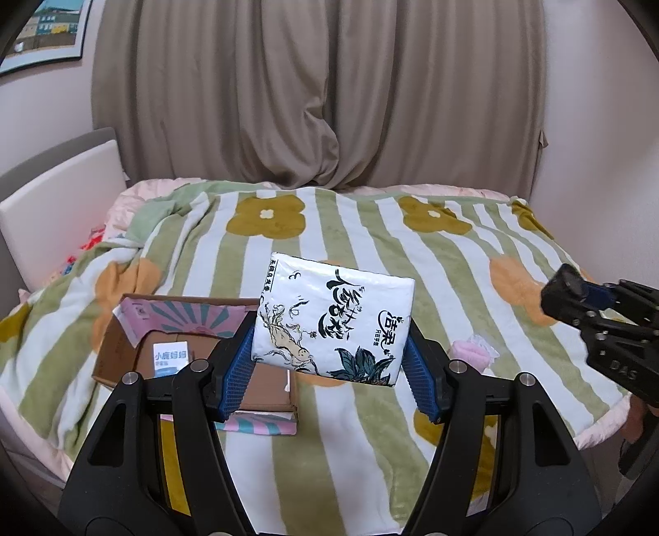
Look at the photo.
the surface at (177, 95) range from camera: 774 mm
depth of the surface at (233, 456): 244 mm
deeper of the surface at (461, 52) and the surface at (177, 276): The surface at (461, 52)
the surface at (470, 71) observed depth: 788 mm
